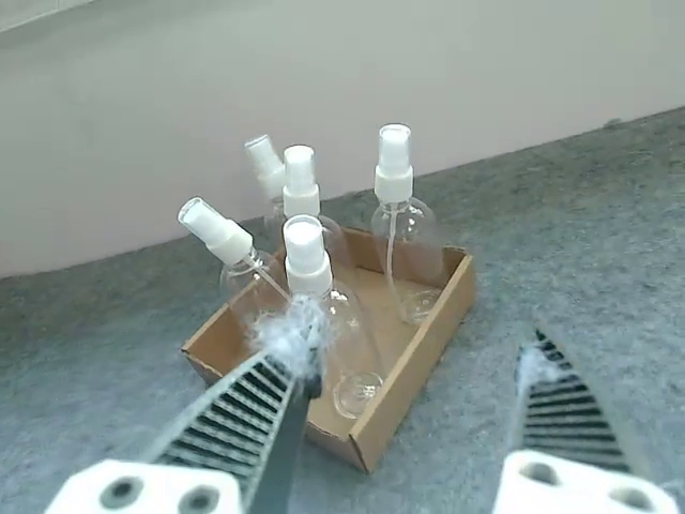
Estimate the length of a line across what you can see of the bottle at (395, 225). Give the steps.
Real size: about 4.1 cm
Edge pixels: (373, 233), (434, 214)
Apparent size = sqrt((434 - 373)^2 + (233 - 214)^2) = 64 px
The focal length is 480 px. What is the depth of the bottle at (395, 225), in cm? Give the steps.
Distance = focal length * real size / apparent size = 480 * 4.1 / 64 = 30.7 cm
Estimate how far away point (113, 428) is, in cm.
35.1
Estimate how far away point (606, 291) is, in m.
0.32
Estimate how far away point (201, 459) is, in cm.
8.3
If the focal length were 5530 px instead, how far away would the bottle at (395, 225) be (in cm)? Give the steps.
Distance = focal length * real size / apparent size = 5530 * 4.1 / 64 = 354.3 cm
